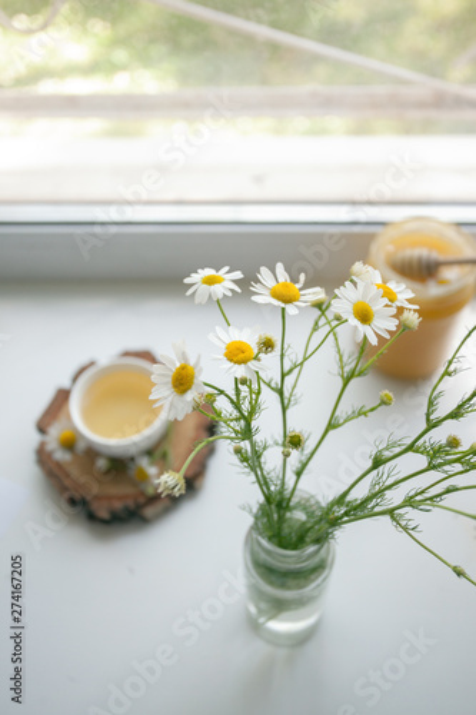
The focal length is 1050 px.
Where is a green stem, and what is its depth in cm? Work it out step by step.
Location: (282, 393)
Edge pixels: (282, 308), (283, 489)
Size in the image = √((283 − 282)² + (489 − 308)²) = 181 px
True size ≈ 9.2 cm
Distance from the camera = focal length × true size ÷ size in the image = 1050 × 9.2 ÷ 181 = 53.4 cm
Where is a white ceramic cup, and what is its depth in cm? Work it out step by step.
Location: (120, 442)
Edge pixels: (96, 363), (132, 455)
Size in the image = √((132 − 96)² + (455 − 363)²) = 99 px
True size ≈ 6.6 cm
Distance from the camera = focal length × true size ÷ size in the image = 1050 × 6.6 ÷ 99 = 70.0 cm
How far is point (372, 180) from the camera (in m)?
0.83
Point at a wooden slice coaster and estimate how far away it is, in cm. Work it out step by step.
Location: (117, 481)
Edge pixels: (43, 471), (207, 458)
Size in the image = √((207 − 43)² + (471 − 458)²) = 165 px
True size ≈ 11.2 cm
Distance from the camera = focal length × true size ÷ size in the image = 1050 × 11.2 ÷ 165 = 71.3 cm
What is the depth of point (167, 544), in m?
0.71
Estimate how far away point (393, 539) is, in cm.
71.2
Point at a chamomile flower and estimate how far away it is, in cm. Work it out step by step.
Location: (176, 383)
Edge pixels: (172, 419), (182, 342)
Size in the image = √((182 − 172)² + (419 − 342)²) = 78 px
True size ≈ 3.7 cm
Distance from the camera = focal length × true size ÷ size in the image = 1050 × 3.7 ÷ 78 = 49.8 cm
